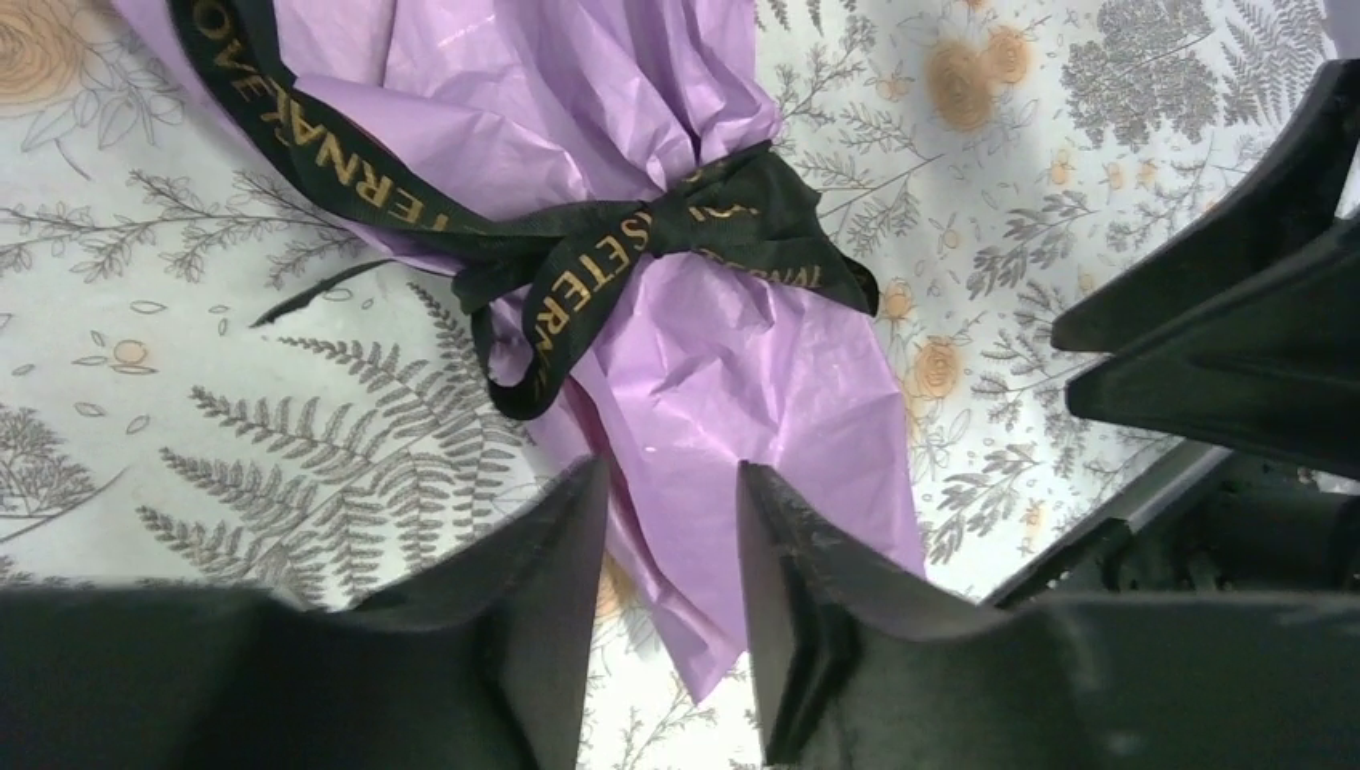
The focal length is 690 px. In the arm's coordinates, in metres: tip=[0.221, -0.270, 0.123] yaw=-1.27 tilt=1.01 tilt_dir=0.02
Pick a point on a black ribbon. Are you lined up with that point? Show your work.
Black ribbon: pixel (733, 215)
Spot straight below the gripper: (549, 464)
Offset right in the image ≈ 0.039 m
Offset up in the image ≈ 0.077 m
Image right, in the arm's axes = (cos(yaw), sin(yaw)) = (cos(-1.27), sin(-1.27)) = (0.296, -0.955)
Image up, in the arm's axes = (-sin(yaw), cos(yaw)) = (0.955, 0.296)
Move = offset right * image right + offset up * image up = 0.039 * (0.296, -0.955) + 0.077 * (0.955, 0.296) = (0.085, -0.014) m
Target = tip + move = (0.221, -0.270) + (0.085, -0.014) = (0.306, -0.284) m
Length of the move = sqrt(0.085^2 + (-0.014)^2) = 0.086 m
Lined up (within 0.02 m)? 0.086 >= 0.02, so no
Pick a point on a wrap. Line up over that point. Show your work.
Wrap: pixel (541, 105)
Spot straight below the gripper: (549, 464)
Offset right in the image ≈ -0.016 m
Offset up in the image ≈ 0.113 m
Image right, in the arm's axes = (cos(yaw), sin(yaw)) = (cos(-1.27), sin(-1.27)) = (0.296, -0.955)
Image up, in the arm's axes = (-sin(yaw), cos(yaw)) = (0.955, 0.296)
Move = offset right * image right + offset up * image up = -0.016 * (0.296, -0.955) + 0.113 * (0.955, 0.296) = (0.103, 0.049) m
Target = tip + move = (0.221, -0.270) + (0.103, 0.049) = (0.324, -0.221) m
Length of the move = sqrt(0.103^2 + 0.049^2) = 0.114 m
Already lined up (within 0.02 m)? 0.114 >= 0.02, so no
